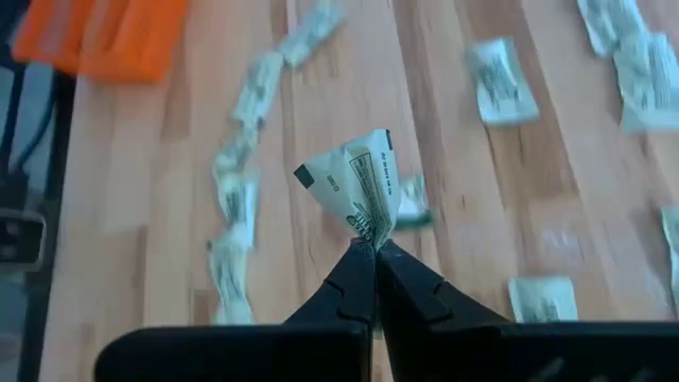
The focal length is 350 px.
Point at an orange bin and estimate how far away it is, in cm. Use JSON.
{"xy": [102, 38], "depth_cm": 33.3}
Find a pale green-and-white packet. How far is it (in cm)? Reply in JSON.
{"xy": [507, 106], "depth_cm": 22.2}
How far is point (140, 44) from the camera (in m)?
0.276
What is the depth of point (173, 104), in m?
0.300
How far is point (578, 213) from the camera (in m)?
0.200
